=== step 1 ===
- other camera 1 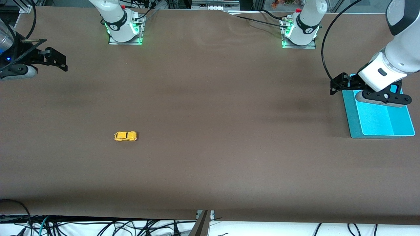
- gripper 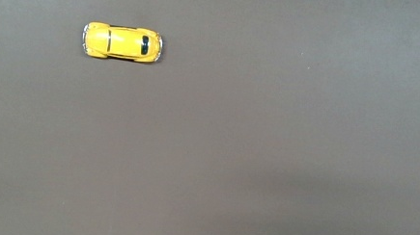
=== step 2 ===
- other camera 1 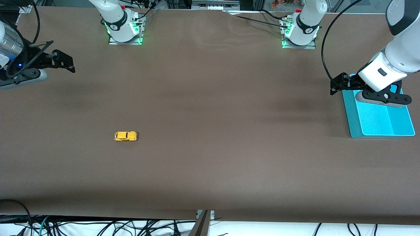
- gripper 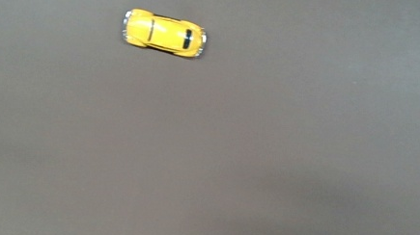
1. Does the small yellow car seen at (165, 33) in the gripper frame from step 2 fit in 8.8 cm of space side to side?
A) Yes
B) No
A
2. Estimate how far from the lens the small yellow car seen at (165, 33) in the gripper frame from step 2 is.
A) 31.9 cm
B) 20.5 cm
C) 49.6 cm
C
